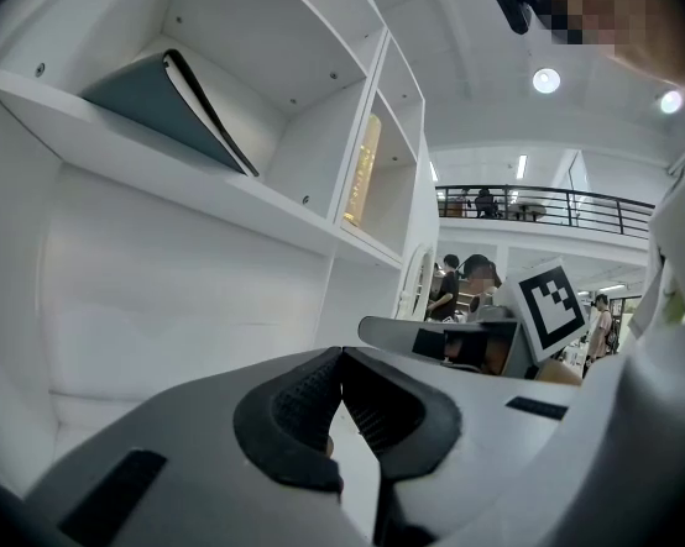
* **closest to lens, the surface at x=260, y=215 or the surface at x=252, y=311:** the surface at x=260, y=215
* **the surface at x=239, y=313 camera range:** 15.6 in
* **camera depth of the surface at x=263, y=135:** 13.8 in
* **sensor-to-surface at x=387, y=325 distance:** 5.8 in
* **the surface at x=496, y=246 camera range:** 124.0 in
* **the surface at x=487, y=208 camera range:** 138.4 in
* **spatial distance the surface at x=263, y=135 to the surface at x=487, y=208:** 192.4 in
